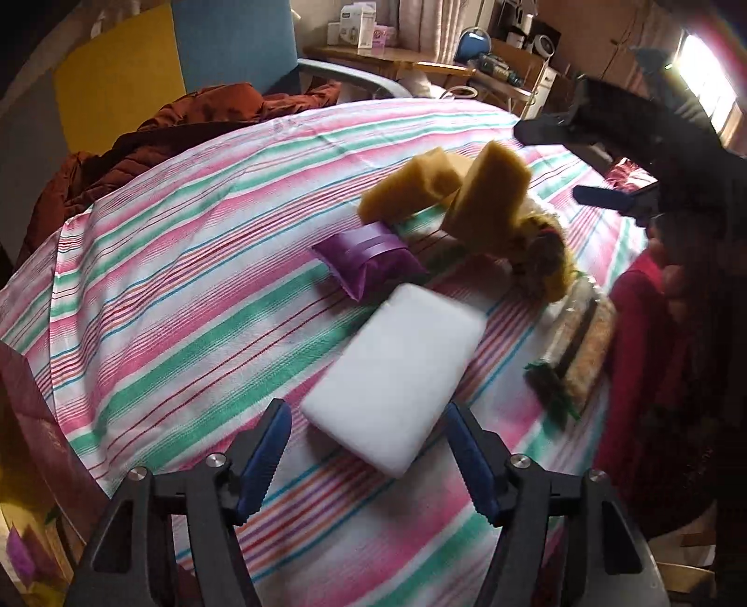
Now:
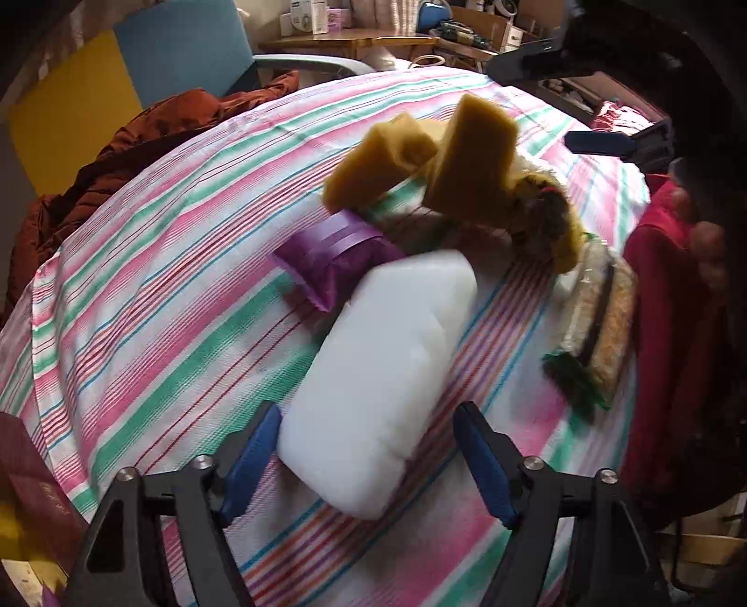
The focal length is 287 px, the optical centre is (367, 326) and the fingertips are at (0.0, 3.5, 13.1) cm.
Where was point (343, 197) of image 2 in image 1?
[377, 212]
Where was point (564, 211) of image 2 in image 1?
[560, 251]
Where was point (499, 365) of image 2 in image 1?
[488, 368]
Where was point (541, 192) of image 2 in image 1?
[541, 232]
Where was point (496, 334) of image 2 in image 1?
[488, 343]
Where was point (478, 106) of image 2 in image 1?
[501, 152]
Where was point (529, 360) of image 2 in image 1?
[514, 367]
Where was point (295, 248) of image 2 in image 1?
[334, 246]
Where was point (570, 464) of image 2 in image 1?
[541, 461]
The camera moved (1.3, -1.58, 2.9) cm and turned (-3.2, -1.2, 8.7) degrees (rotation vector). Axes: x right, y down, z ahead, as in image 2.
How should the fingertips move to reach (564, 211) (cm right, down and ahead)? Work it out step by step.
Match in image 1: (560, 251)
Lens distortion: too large to triangulate
Depth by eye ≈ 13.3 cm
Right of the camera ≈ 11.9 cm
Down from the camera ≈ -6.9 cm
From the fingertips = (right, down, depth) - fingertips = (11.9, -6.9, 13.3) - (0.0, 3.5, 13.1) = (11.9, -10.4, 0.2) cm
Between the fingers? no
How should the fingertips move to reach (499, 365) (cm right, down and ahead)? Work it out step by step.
Match in image 1: (488, 368)
Lens distortion: small
Without the rotation = (488, 368) rotated by (3.2, 1.2, -8.7) degrees = (498, 333)
Disparity in y = 333 - 365 = -32 px
Pixels from centre = 333 - 326 = 7 px
Depth = (focal length * move down - pixels from centre * move ahead) / disparity = (287 * (-1.58) - 7 * 2.9) / (-32) = (-453.46 - 20.3) / (-32) = -473.76 / (-32) = 14.8 cm
Right of the camera ≈ 7.5 cm
Down from the camera ≈ 2.2 cm
From the fingertips = (right, down, depth) - fingertips = (7.5, 2.2, 14.8) - (0.0, 3.5, 13.1) = (7.5, -1.3, 1.7) cm
Between the fingers? no
